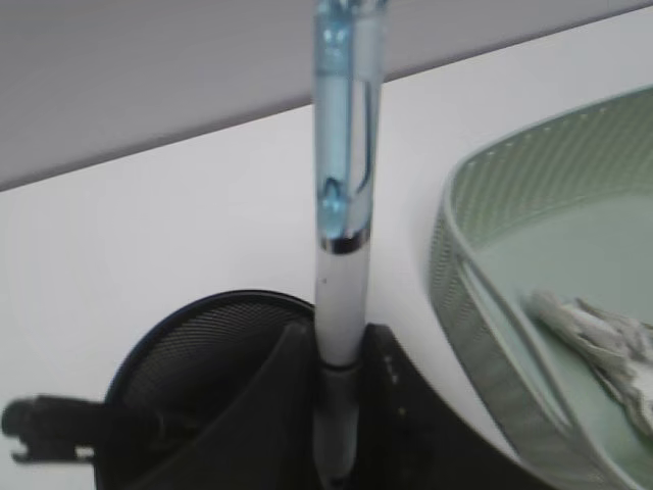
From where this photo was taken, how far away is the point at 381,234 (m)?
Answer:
0.30 meters or so.
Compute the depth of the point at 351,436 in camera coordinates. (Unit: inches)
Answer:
5 inches or so.
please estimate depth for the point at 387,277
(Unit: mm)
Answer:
It's 288 millimeters away.
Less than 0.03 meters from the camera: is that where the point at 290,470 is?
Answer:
no
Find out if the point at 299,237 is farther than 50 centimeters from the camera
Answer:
no
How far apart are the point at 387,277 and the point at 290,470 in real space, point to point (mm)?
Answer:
Close to 223 millimeters.
